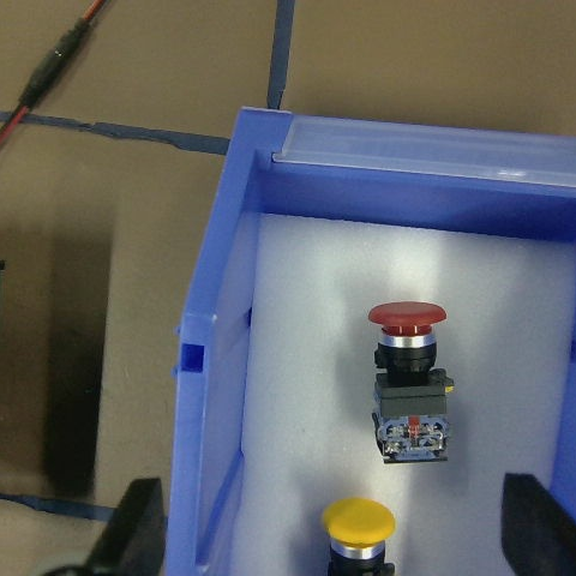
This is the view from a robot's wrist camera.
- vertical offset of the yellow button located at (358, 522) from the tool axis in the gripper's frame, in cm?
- Down: 8 cm.
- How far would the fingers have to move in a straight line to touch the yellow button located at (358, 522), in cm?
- Around 15 cm.
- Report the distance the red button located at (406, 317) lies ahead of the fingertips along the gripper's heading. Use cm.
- Around 12 cm.
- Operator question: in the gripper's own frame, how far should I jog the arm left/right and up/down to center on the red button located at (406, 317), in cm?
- Right: 5 cm, up: 3 cm.
